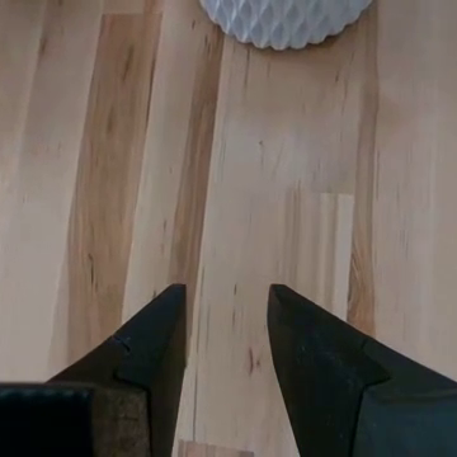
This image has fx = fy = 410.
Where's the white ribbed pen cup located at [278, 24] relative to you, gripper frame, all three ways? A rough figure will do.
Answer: 36 millimetres right, then 87 millimetres up, then 162 millimetres forward.
